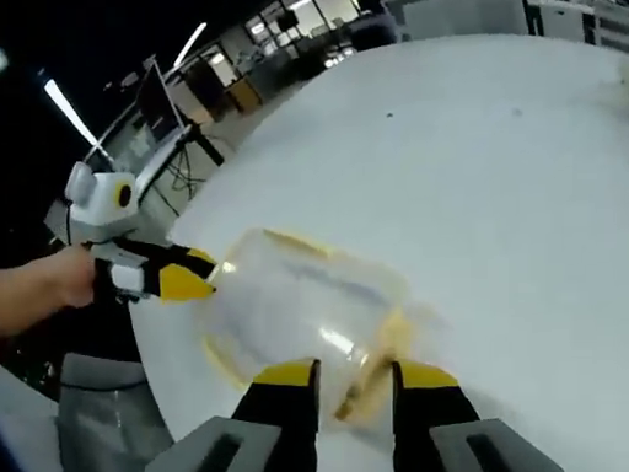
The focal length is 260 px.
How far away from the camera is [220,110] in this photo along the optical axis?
4.735 m

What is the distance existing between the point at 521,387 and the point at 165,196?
1.195 metres

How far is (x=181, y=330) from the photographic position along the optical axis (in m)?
0.344

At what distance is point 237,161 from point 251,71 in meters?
4.639

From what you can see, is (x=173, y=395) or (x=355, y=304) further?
(x=173, y=395)

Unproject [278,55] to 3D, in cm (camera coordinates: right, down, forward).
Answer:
(-82.0, -343.0, 409.9)

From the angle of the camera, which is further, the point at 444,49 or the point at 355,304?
the point at 444,49

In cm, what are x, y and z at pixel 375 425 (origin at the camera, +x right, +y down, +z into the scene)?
(3.9, 13.7, 14.8)

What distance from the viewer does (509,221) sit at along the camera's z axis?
0.181 meters

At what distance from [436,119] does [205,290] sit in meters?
0.363

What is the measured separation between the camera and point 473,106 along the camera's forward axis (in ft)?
0.991

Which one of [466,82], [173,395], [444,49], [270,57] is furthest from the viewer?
[270,57]

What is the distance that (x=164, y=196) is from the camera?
97.3 centimetres

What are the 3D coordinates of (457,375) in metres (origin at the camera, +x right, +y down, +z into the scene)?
(0.095, 0.096, 0.140)

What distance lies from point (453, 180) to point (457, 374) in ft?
0.633

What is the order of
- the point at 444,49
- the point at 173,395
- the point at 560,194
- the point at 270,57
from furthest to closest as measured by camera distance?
the point at 270,57 > the point at 444,49 > the point at 173,395 > the point at 560,194

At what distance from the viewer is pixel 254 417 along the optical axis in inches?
2.48

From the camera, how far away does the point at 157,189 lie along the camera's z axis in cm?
93.4

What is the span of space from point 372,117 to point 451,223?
283 millimetres

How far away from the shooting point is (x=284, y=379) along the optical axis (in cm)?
8.8

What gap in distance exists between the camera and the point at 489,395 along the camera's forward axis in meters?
0.118

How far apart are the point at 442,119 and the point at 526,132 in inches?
4.91

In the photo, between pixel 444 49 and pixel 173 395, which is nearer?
pixel 173 395
